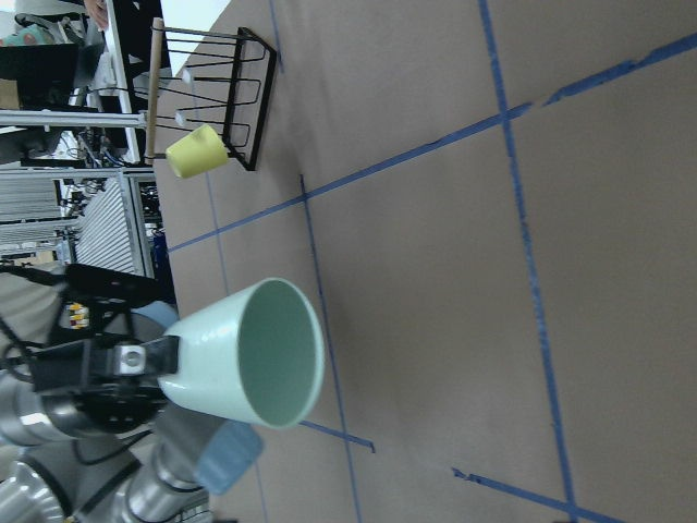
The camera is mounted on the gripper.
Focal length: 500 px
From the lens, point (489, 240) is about 539 millimeters away.
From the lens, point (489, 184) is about 529 millimeters away.
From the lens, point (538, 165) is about 480 millimeters away.
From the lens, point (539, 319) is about 502 millimeters away.
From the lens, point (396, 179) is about 643 millimeters away.
